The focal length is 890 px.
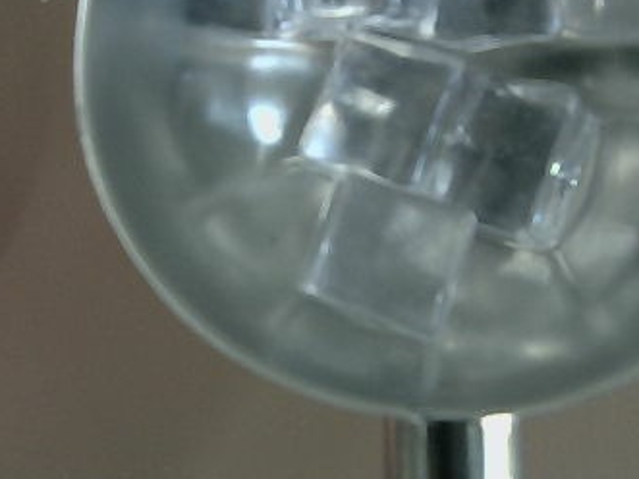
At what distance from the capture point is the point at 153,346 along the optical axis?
318 millimetres

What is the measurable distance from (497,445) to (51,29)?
0.255 metres

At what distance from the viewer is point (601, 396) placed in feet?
0.990

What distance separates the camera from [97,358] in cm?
32.0

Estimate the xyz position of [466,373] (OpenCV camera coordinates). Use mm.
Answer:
(29, 26, 175)

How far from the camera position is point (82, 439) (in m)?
0.321

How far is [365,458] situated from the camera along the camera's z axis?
1.017 ft

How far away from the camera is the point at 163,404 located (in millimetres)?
318

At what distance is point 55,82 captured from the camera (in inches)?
12.69

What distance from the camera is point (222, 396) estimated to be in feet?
1.035

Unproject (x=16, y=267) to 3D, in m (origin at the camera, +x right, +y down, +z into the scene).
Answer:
(-0.107, 0.010, 0.324)

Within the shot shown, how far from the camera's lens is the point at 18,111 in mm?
324

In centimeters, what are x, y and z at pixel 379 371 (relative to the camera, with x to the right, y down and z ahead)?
(1.2, 2.5, 17.2)

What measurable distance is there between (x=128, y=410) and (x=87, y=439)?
0.058ft
